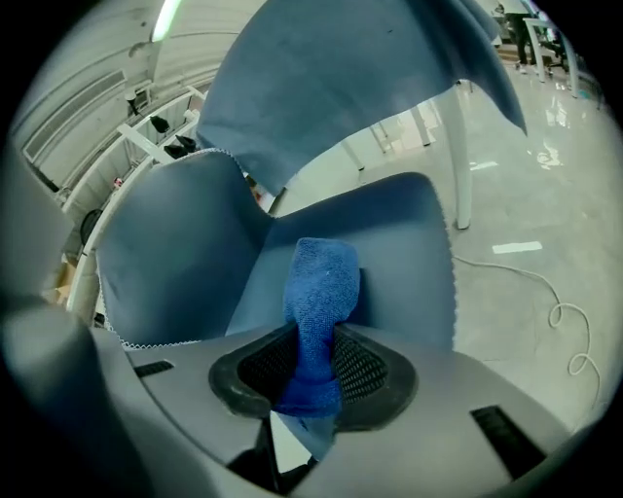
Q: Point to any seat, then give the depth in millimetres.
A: x=400, y=254, 139 mm
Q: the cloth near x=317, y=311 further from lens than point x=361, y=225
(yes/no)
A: no
